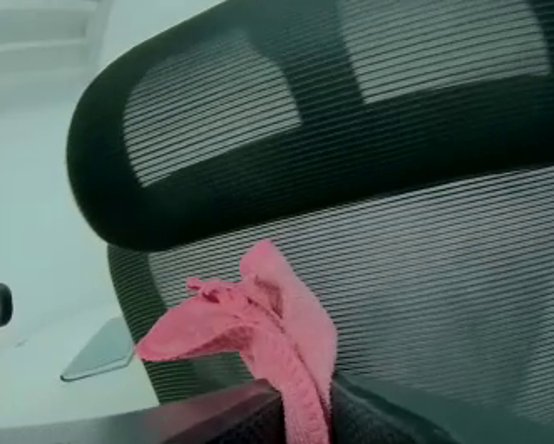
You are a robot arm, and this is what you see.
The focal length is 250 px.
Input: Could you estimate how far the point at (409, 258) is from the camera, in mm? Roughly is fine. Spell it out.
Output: One hundred seventy millimetres
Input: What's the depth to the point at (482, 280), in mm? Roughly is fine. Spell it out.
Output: One hundred forty-eight millimetres
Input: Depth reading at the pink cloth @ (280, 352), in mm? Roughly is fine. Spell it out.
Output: Seventy-six millimetres
